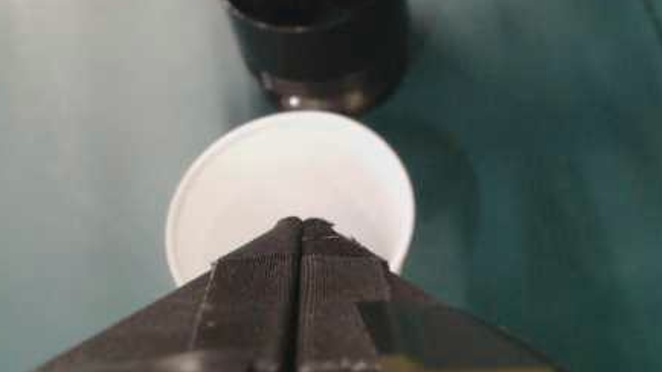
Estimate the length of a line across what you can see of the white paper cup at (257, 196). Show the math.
Actual size ≈ 7.8 cm
Edges: (172, 202), (411, 188)
Apparent size = √((411 − 172)² + (202 − 188)²) = 239 px
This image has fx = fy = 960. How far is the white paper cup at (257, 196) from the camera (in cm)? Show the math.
Distance from the camera = focal length × actual size / apparent size = 960 × 7.8 / 239 = 31.3 cm
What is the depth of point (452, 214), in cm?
37.1
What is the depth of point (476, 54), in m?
0.406
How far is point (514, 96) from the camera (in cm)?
39.3
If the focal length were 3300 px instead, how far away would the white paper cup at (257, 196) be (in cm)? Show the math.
Distance from the camera = focal length × actual size / apparent size = 3300 × 7.8 / 239 = 107.7 cm
